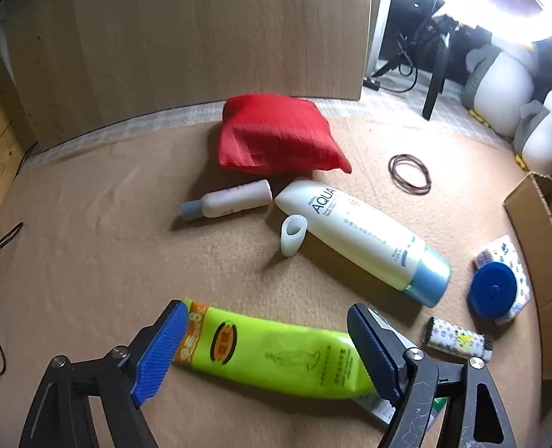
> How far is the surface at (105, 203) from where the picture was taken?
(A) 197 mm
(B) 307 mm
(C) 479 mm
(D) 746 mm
(A)
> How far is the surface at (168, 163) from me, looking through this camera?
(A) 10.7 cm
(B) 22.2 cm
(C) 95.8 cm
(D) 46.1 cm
(B)
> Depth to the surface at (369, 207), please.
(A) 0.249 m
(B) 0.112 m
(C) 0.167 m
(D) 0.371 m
(C)
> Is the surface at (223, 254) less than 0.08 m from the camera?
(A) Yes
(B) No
(B)
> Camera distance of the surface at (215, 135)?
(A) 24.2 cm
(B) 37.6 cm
(A)
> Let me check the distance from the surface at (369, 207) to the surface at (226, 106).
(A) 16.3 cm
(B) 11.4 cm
(A)
